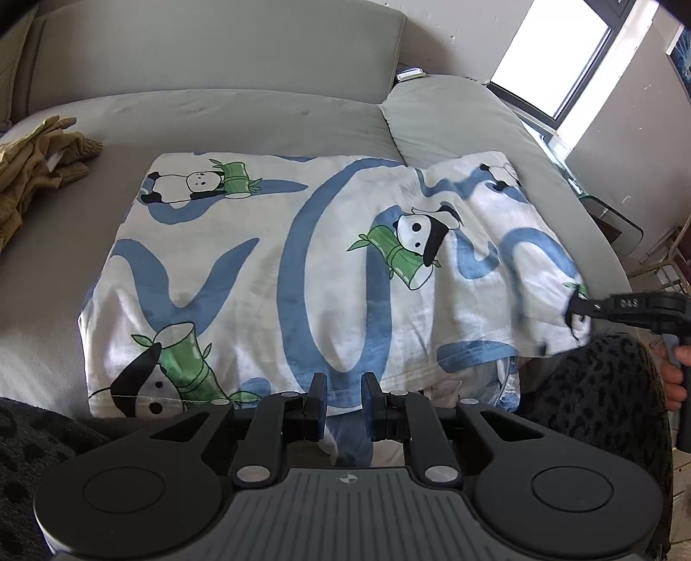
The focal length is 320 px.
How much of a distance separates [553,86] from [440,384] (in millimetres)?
1249

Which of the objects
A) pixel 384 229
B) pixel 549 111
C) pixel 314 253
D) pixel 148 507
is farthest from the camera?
pixel 549 111

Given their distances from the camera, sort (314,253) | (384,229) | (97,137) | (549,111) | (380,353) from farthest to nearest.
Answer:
1. (549,111)
2. (97,137)
3. (384,229)
4. (314,253)
5. (380,353)

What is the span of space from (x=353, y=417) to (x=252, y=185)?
0.23m

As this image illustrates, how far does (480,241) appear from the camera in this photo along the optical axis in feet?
0.96

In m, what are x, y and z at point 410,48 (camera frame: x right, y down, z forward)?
(0.153, -0.650, 0.614)

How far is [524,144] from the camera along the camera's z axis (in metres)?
0.45

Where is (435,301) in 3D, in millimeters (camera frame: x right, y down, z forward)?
(64, -1, 235)

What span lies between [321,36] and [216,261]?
57.1 centimetres

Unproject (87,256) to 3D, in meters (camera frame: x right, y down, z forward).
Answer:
(-0.217, -0.038, 0.196)

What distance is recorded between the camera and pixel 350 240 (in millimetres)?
250

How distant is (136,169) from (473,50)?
0.86 m

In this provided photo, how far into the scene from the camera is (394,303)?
222 mm

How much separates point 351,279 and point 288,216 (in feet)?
0.28

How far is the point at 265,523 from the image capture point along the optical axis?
4.4 centimetres

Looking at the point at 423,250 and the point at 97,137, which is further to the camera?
the point at 97,137

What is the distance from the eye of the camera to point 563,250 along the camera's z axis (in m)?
0.31

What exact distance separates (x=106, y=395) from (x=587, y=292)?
461 millimetres

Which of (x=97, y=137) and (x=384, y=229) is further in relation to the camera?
(x=97, y=137)

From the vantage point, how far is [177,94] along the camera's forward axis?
0.41 m

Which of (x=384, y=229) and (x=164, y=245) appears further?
(x=384, y=229)

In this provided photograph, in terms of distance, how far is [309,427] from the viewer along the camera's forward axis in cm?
9.1

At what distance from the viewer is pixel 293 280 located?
0.700 ft
